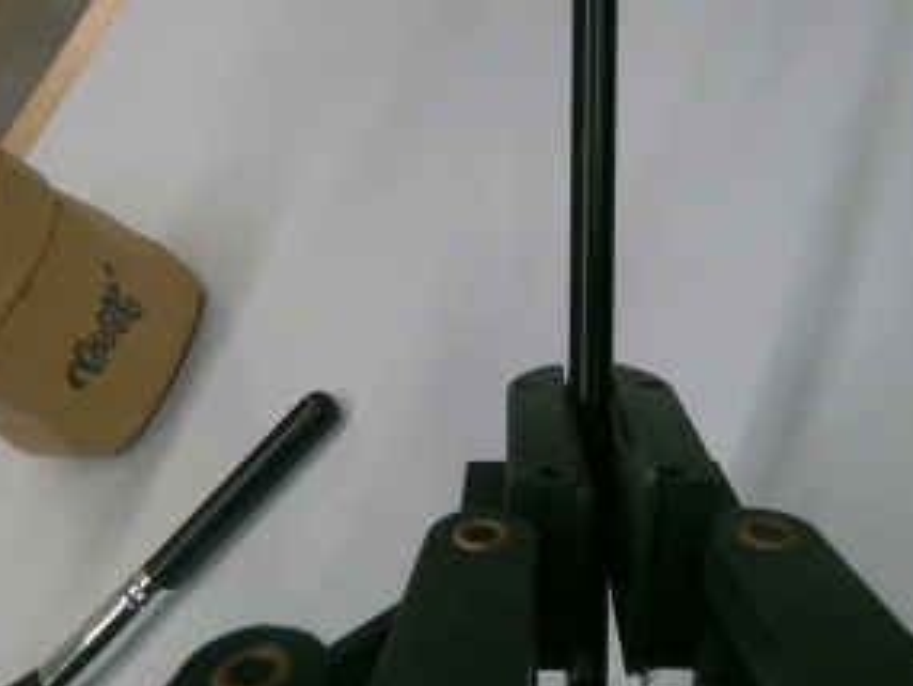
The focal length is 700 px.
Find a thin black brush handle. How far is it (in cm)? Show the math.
Position in the image: (312, 418)
Opposite edges: (155, 582), (331, 399)
Size in pixels = √((331 - 155)² + (582 - 399)²) = 254 px
Real size ≈ 7.4 cm
Depth = focal length · real size / size in pixels = 700 · 7.4 / 254 = 20.4 cm
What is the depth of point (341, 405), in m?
0.21
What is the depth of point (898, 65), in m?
0.17
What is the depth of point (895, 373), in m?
0.15
